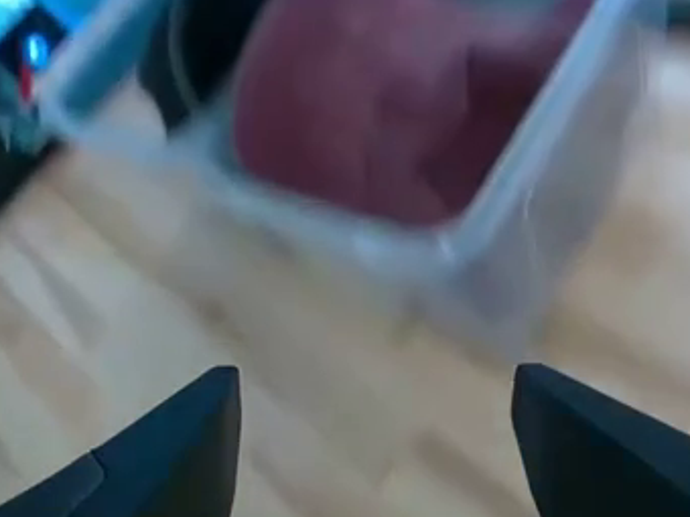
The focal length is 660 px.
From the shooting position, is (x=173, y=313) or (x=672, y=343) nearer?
(x=672, y=343)

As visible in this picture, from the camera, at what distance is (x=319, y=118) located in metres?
0.353

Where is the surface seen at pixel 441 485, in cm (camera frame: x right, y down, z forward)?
(5.3, 12.5, 35.8)

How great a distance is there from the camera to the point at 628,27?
331mm

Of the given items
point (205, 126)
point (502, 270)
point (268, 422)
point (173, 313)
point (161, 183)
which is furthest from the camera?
point (161, 183)

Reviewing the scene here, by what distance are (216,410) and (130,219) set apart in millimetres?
561

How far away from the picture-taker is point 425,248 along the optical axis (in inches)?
10.39

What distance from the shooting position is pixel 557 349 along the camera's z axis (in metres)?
0.375

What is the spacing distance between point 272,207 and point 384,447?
162mm

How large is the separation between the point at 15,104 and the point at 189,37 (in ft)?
1.523

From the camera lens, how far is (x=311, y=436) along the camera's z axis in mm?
408

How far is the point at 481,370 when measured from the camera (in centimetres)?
38.5

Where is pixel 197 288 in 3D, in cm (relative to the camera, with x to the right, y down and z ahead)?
(-11.8, 2.5, 52.6)

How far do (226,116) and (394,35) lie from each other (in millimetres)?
103

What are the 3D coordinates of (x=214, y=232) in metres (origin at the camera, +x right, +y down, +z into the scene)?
(-0.110, -0.022, 0.556)

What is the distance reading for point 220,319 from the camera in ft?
1.633

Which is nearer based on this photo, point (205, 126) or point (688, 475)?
point (688, 475)

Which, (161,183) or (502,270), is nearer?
(502,270)

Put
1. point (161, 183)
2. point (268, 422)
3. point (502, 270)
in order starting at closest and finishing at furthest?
1. point (502, 270)
2. point (268, 422)
3. point (161, 183)

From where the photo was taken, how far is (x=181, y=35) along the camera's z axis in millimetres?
349

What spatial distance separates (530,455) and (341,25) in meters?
0.300

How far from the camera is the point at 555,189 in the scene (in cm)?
33.5

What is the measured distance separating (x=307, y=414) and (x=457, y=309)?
0.119 meters
